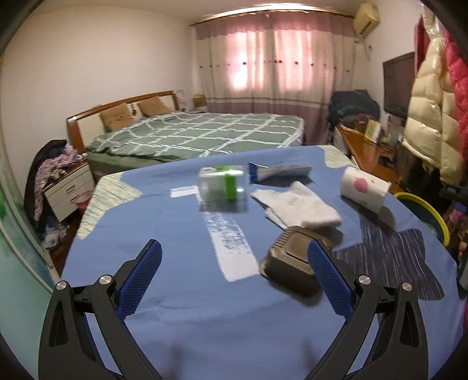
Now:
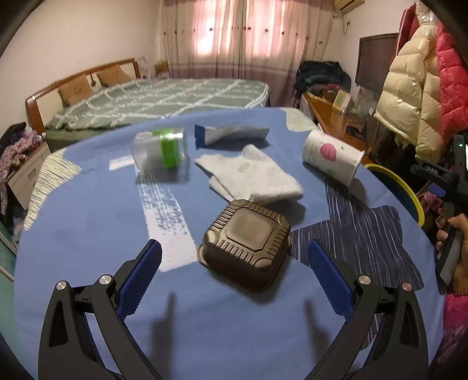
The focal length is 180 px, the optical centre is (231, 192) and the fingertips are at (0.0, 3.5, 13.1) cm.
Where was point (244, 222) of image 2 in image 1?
[298, 242]
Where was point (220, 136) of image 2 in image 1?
[270, 173]
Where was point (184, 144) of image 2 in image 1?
[243, 180]
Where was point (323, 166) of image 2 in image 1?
[356, 197]
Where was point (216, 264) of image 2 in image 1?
[274, 276]
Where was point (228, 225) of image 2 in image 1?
[286, 244]
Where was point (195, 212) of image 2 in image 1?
[255, 236]
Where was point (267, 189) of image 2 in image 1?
[313, 218]
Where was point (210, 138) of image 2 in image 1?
[262, 176]
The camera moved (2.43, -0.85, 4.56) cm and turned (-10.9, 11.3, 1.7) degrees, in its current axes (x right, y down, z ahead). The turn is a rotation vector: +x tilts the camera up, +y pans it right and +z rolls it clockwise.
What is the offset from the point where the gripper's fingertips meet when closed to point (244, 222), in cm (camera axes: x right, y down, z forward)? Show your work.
In image 1: (298, 242)
Lens distortion: too large to triangulate
Depth by eye ≈ 14.6 cm
Right of the camera = (x - centre x) × depth / focal length = (244 - 231) × 14.6 / 180 = 1.1 cm
Down from the camera = (y - centre y) × depth / focal length = (222 - 192) × 14.6 / 180 = 2.4 cm
Offset = (right, down, depth) - fingertips = (1.1, 2.4, 14.6) - (0.0, 3.5, 13.1) = (1.1, -1.1, 1.5) cm
If I closed now, would that point be between the fingertips? no
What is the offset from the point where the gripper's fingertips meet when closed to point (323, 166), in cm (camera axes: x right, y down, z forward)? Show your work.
In image 1: (356, 197)
Lens distortion: too large to triangulate
Depth by eye ≈ 23.2 cm
Right of the camera ≈ 13.0 cm
Down from the camera ≈ -3.8 cm
Offset = (right, down, depth) - fingertips = (13.0, -3.8, 23.2) - (0.0, 3.5, 13.1) = (13.0, -7.3, 10.1) cm
If I closed now, would that point be between the fingertips? no
